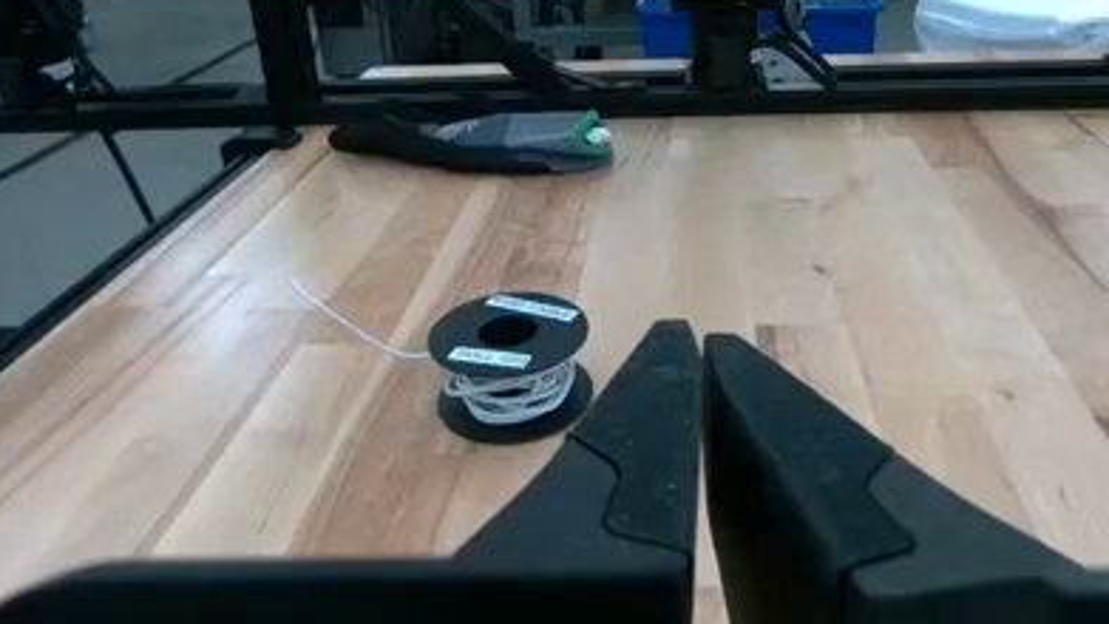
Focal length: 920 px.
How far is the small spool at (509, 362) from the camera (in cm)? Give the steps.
Real span ~ 6.6 cm
Edge pixels: (506, 293), (514, 443)
Span in the image = sqrt((514 - 506)**2 + (443 - 293)**2) = 150 px
Depth = focal length * real span / span in the image = 920 * 6.6 / 150 = 40.5 cm
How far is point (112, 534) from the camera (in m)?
0.332
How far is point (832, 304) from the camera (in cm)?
45.9
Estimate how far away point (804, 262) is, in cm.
50.2
